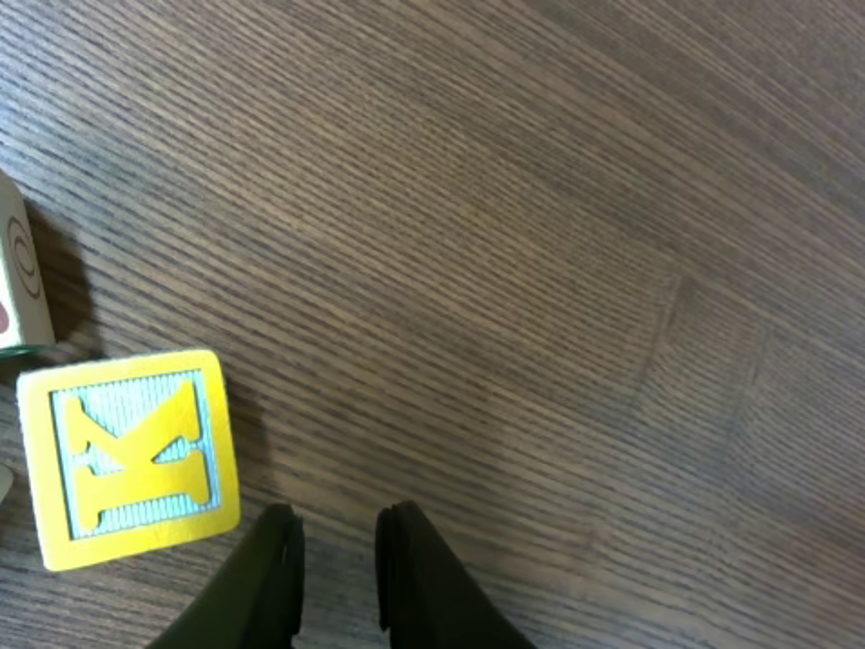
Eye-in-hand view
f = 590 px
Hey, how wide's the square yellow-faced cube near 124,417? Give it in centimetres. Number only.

2.9

